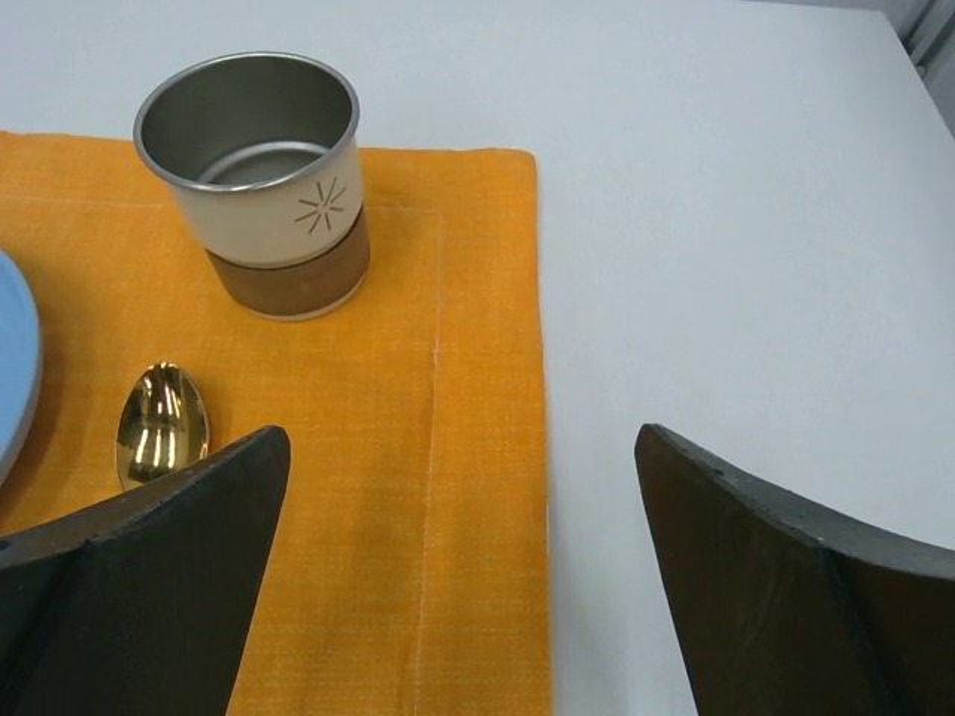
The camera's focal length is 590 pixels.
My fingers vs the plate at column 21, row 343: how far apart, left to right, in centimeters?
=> 17.6 cm to the left
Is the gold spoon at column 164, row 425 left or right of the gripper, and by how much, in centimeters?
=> 10.9 cm to the left
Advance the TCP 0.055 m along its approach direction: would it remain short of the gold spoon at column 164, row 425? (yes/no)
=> No
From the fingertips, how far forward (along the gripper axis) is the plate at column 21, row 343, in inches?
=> 2.9 in
